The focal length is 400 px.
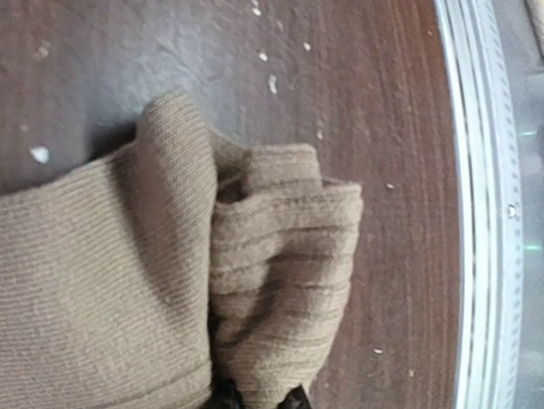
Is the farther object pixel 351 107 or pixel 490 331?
pixel 490 331

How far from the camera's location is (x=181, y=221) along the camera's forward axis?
77 mm

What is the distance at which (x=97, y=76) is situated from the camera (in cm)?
8.0

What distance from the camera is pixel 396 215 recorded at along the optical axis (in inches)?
6.22

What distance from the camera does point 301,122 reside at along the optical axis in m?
0.12

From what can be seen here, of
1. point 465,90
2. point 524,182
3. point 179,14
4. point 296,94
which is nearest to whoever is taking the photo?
point 179,14

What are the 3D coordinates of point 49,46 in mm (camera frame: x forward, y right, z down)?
(73, -48, -34)

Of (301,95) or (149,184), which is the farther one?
(301,95)

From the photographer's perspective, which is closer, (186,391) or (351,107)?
(186,391)

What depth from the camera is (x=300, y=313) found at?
3.36 inches

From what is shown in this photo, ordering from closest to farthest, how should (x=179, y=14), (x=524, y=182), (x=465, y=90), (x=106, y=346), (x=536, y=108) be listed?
(x=106, y=346)
(x=179, y=14)
(x=465, y=90)
(x=524, y=182)
(x=536, y=108)

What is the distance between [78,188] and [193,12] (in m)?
0.06

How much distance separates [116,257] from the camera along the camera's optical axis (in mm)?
76

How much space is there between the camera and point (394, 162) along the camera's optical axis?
159 mm

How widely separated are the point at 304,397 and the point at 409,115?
0.13 meters

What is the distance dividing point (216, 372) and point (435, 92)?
0.567 ft

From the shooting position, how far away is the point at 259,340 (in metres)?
0.09

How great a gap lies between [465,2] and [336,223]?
0.26m

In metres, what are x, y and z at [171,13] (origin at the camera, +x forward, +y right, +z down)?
(0.093, -0.025, -0.049)

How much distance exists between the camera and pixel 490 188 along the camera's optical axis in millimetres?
240

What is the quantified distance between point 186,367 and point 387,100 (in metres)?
0.13

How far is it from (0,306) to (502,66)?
1.175 ft

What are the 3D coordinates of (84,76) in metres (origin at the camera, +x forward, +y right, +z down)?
(0.078, -0.041, -0.028)
